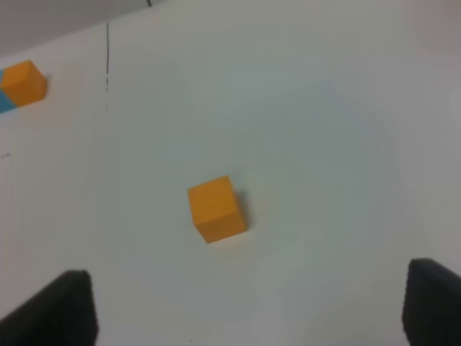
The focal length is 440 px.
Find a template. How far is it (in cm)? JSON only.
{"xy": [24, 83], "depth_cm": 57.4}
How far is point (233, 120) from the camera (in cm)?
50.6
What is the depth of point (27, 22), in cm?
66.7
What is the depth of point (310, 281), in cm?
36.8
